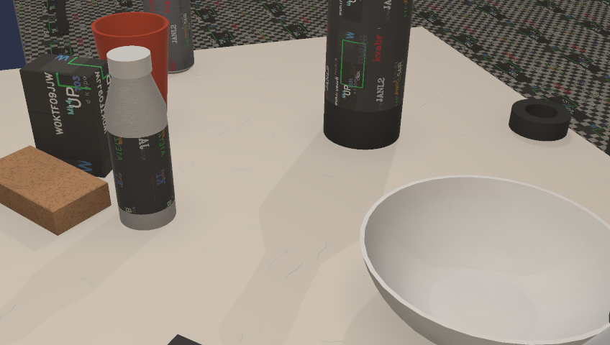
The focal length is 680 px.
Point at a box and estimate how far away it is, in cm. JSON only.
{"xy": [50, 190], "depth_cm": 53.4}
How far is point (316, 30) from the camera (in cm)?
341.3
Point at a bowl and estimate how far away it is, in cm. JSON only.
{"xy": [489, 261], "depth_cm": 49.4}
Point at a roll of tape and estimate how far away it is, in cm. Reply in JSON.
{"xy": [539, 126], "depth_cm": 66.1}
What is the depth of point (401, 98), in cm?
64.3
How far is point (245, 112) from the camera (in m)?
0.710
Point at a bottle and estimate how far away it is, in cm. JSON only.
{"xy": [139, 141], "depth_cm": 49.0}
